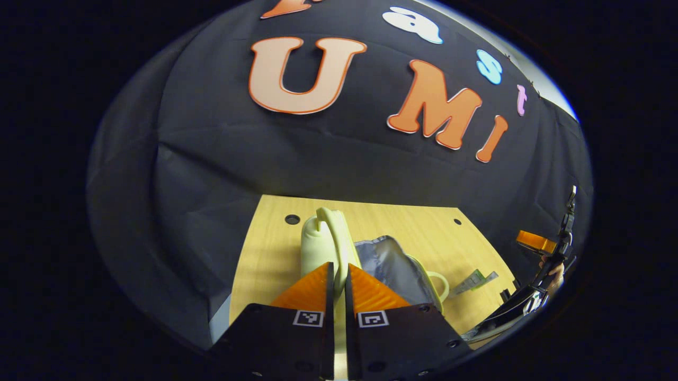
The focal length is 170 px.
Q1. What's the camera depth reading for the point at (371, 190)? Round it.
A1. About 67cm.

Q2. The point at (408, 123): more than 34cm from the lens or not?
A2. Yep.

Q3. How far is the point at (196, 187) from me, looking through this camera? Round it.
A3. About 52cm.

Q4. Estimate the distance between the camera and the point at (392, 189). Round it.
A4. About 68cm.

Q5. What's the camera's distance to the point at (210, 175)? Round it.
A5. About 53cm.

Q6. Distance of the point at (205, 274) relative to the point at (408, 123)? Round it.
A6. About 131cm.

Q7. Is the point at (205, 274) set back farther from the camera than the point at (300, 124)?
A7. Yep.

